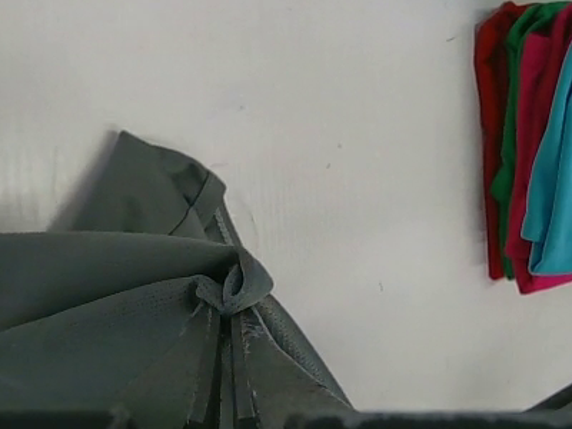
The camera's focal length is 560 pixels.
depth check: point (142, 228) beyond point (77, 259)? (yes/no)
yes

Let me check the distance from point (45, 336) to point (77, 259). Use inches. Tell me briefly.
Just about 1.4 inches.

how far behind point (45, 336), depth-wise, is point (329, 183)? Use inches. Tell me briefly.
Roughly 6.7 inches farther from the camera.

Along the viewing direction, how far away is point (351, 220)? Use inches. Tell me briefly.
Close to 15.6 inches.

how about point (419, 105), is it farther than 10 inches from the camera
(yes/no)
yes

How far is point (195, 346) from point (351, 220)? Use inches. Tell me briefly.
11.9 inches or so.

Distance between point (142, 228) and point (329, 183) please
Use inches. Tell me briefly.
roughly 5.6 inches

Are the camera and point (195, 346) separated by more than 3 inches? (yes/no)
yes

